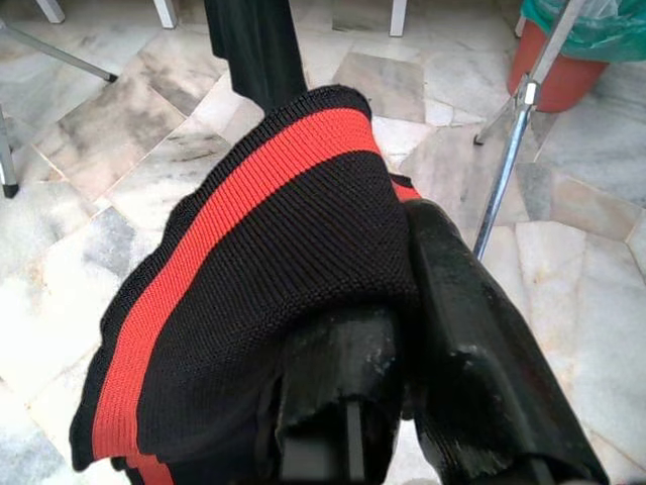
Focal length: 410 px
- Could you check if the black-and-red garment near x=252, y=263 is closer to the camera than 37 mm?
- nope
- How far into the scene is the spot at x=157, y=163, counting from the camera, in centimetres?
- about 104.5 cm
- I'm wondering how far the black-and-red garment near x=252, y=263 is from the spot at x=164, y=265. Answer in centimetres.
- about 3.2 cm
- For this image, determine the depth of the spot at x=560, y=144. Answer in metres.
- about 1.053 m
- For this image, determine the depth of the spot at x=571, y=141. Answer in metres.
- about 1.056 m
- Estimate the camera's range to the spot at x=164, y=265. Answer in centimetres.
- about 9.1 cm
